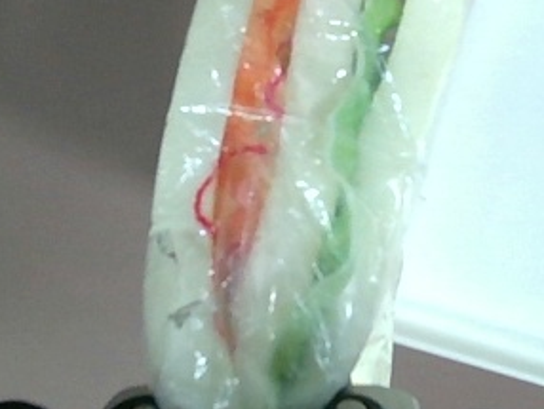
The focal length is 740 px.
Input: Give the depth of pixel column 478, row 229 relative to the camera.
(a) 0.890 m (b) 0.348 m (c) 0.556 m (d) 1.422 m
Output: (b) 0.348 m
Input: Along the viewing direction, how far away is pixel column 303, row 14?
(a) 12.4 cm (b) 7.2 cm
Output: (a) 12.4 cm
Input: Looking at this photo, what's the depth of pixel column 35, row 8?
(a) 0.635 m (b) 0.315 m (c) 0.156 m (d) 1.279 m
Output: (b) 0.315 m
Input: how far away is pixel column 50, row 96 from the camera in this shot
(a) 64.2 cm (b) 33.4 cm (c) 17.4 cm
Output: (b) 33.4 cm
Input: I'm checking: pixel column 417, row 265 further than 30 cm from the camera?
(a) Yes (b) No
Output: (a) Yes
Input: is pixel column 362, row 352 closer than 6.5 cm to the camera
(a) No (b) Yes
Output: (a) No
